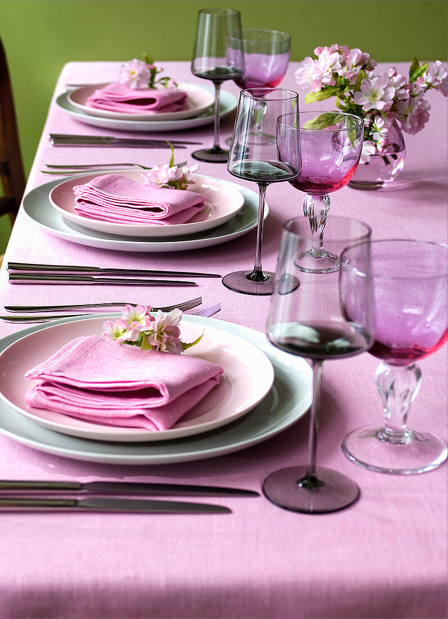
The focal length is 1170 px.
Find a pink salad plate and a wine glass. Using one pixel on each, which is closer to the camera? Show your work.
Pink salad plate: at (201, 221), depth ≈ 127.1 cm
Wine glass: at (319, 342), depth ≈ 86.5 cm
Comparison: 86.5 < 127.1
Answer: wine glass
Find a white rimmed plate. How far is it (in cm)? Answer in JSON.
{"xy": [143, 245], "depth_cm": 123.2}
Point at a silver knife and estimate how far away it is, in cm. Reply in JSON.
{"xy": [95, 270], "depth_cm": 120.1}
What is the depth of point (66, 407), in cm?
93.2
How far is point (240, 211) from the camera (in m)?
1.35
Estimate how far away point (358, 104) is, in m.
1.41
